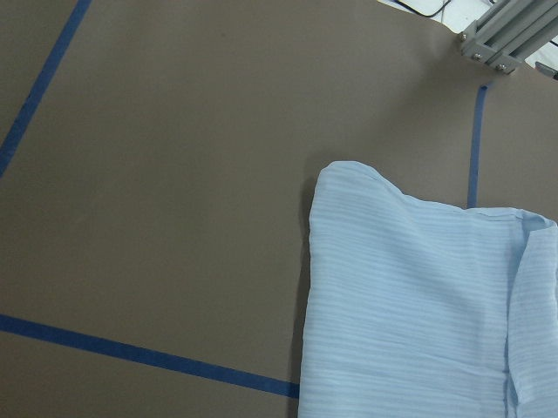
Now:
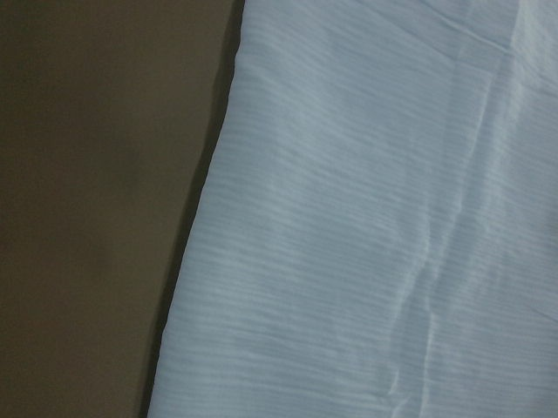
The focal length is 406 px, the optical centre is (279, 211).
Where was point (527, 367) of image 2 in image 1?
out of view
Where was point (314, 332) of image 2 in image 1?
out of view
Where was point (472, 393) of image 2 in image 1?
out of view
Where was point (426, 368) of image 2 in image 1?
out of view
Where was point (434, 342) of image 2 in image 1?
out of view
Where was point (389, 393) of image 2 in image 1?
out of view
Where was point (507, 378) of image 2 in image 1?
out of view
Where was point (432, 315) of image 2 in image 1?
out of view
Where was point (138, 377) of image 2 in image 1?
out of view
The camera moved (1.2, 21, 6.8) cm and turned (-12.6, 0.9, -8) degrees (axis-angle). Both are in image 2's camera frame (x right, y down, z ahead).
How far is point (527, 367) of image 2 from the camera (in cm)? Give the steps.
In image 1: out of view, so can't triangulate
Estimated depth ≈ 31.3 cm
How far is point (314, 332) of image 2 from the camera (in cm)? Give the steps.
In image 1: out of view, so can't triangulate
Estimated depth ≈ 26.0 cm
